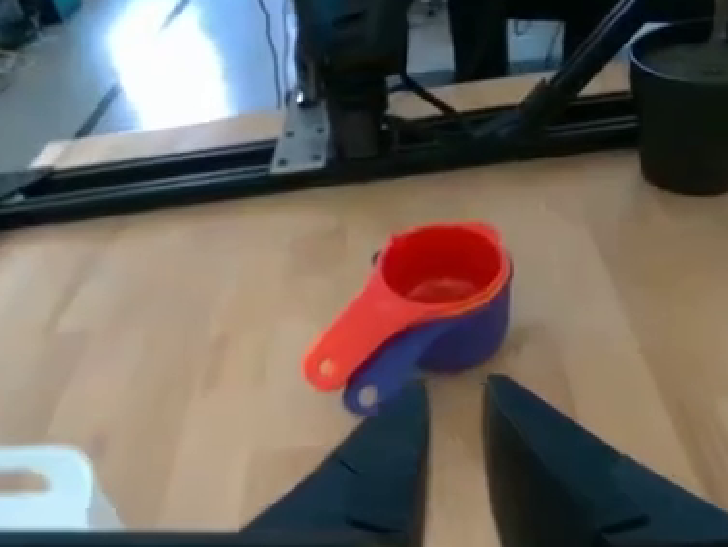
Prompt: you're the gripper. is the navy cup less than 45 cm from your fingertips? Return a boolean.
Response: True

